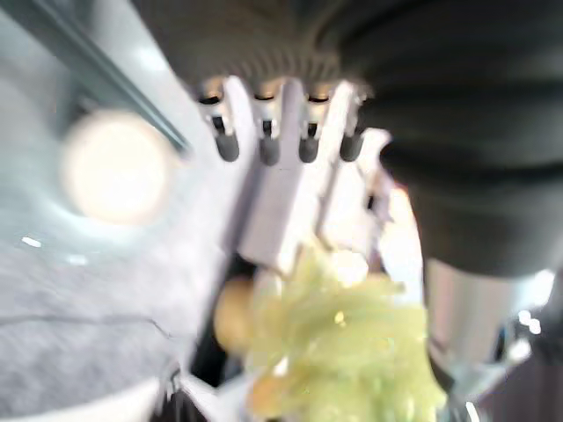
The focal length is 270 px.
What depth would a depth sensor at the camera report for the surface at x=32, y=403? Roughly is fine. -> 84 cm
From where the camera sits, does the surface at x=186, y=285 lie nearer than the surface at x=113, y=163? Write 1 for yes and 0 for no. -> 0
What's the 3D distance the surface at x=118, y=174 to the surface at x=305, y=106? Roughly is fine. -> 44 cm
